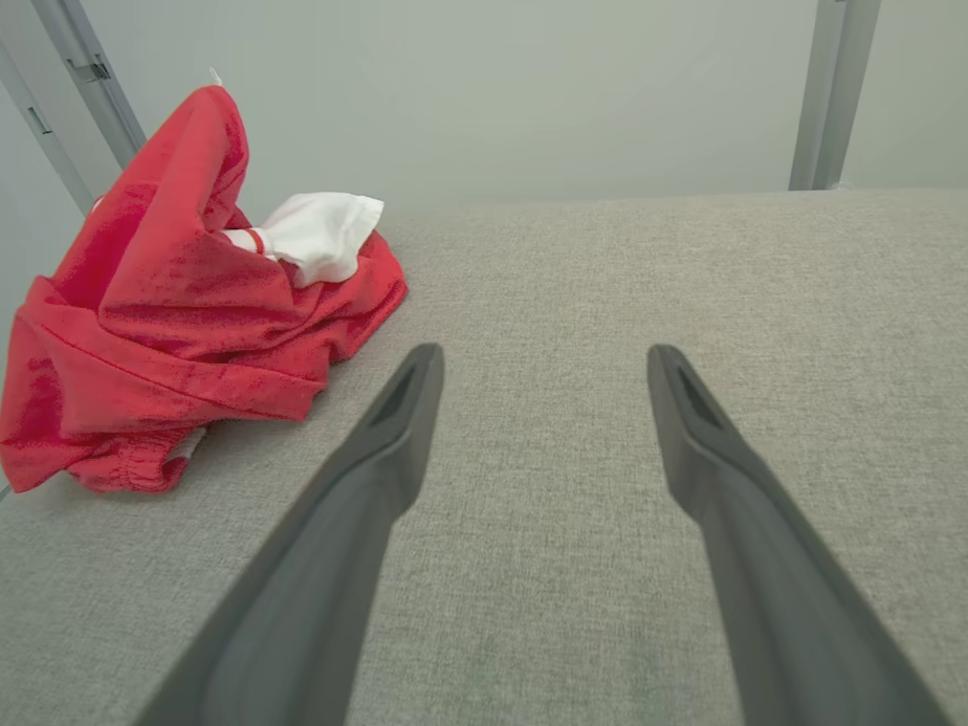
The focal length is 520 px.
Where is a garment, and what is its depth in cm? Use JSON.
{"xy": [163, 316], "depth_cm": 20.2}
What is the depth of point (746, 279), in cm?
28.2
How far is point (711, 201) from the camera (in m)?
0.381
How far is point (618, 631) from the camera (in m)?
0.156
